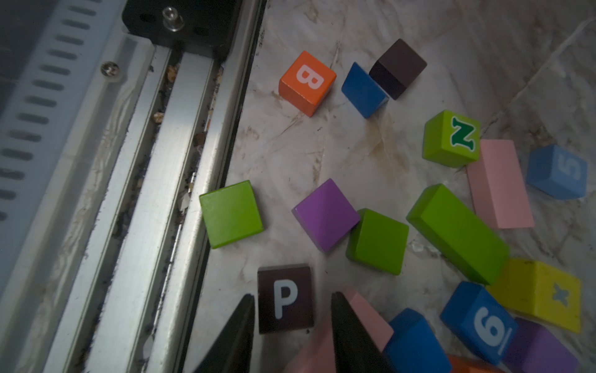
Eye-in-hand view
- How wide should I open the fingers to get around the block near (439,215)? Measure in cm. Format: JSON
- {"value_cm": 3.1}
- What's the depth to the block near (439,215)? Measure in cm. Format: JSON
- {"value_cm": 13.4}
